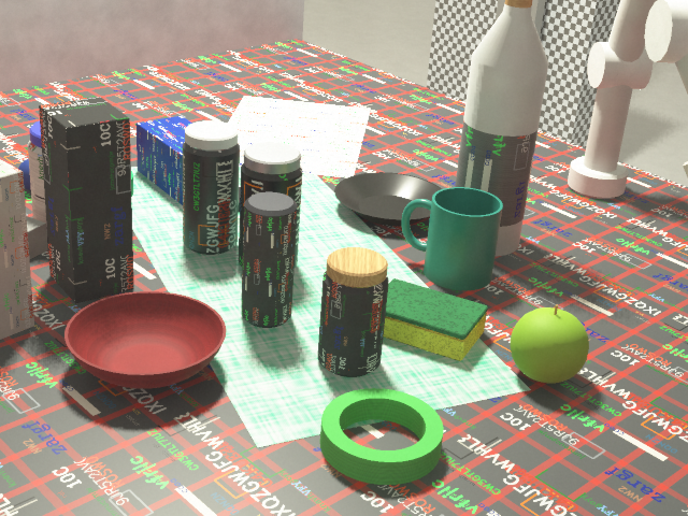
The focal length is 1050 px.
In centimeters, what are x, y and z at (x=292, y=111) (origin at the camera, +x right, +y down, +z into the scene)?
(-8.2, -23.5, 168.0)

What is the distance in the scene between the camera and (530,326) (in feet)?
3.309

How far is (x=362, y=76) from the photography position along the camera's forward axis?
1.867m

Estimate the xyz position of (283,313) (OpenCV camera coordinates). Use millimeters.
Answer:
(-63, 57, 1085)

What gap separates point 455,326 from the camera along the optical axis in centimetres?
105.6

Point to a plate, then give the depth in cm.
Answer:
(385, 196), 139.9 cm

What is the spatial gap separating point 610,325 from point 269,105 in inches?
29.79

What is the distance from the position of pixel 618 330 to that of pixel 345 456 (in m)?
0.401

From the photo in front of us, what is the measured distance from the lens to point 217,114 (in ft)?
5.396

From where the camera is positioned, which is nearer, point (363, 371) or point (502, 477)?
point (502, 477)

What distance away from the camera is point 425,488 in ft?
2.888

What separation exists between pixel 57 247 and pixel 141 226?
17.6cm

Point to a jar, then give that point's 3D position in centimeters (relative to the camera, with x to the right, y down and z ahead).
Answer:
(211, 187), at (-14.9, -7.9, 117.9)

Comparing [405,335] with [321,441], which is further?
[405,335]

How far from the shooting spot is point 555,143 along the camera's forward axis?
1.635 meters

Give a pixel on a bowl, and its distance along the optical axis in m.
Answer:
(145, 338), 1.046 m

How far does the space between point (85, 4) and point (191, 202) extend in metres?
0.671

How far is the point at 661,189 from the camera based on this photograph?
4.917 feet

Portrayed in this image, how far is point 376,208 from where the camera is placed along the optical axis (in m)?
1.364

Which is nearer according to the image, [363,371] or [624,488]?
[624,488]
